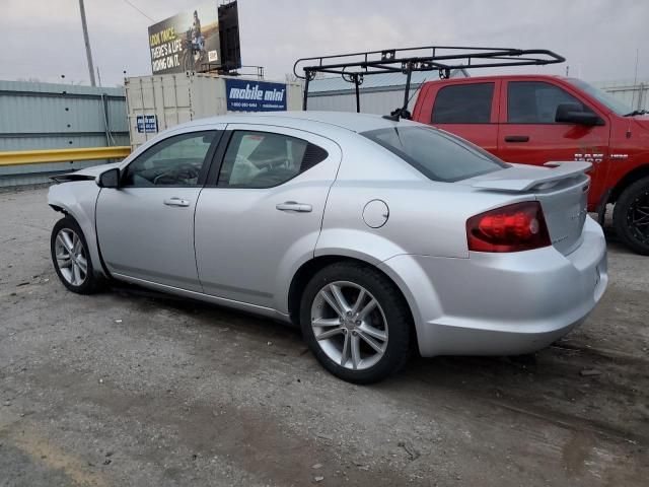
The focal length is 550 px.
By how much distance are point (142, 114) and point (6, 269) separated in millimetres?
10557

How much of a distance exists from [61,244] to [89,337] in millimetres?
1352

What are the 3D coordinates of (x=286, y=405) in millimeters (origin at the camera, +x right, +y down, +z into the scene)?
(-209, 890, 3021)

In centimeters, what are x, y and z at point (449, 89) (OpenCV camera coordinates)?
(152, -186, 666)

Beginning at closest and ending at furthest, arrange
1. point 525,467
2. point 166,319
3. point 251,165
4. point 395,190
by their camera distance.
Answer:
point 525,467 → point 395,190 → point 251,165 → point 166,319

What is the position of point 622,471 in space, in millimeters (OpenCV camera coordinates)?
(1314, 1005, 2424)

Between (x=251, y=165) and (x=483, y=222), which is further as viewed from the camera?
(x=251, y=165)

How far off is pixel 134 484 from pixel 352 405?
45.9 inches

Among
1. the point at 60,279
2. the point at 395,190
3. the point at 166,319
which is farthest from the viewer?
the point at 60,279

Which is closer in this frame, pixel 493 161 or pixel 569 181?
pixel 569 181

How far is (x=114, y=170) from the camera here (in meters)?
4.30

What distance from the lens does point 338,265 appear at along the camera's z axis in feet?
10.3

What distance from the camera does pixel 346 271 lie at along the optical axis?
3.07 meters

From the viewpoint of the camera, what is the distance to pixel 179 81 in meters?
14.8

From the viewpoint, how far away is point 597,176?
5.93m

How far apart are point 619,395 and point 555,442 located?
696 millimetres

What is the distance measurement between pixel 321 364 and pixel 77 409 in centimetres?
139

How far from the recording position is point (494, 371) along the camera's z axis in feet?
11.1

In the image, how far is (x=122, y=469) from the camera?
249cm

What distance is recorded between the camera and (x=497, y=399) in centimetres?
307

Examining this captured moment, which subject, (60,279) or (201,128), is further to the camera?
(60,279)

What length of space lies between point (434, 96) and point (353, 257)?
14.3ft

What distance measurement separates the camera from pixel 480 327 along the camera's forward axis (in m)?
2.74
